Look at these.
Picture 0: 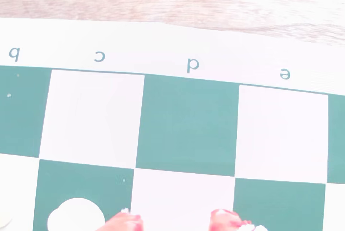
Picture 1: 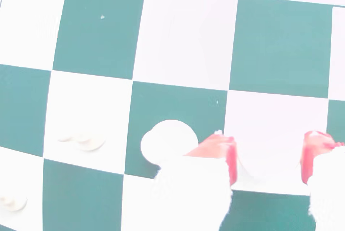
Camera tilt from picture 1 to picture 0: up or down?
up

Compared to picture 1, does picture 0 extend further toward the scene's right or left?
right

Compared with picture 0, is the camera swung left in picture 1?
yes

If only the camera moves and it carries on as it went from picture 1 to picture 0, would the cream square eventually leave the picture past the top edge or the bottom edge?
the bottom edge

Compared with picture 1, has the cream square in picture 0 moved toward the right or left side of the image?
left

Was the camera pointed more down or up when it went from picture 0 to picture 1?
down

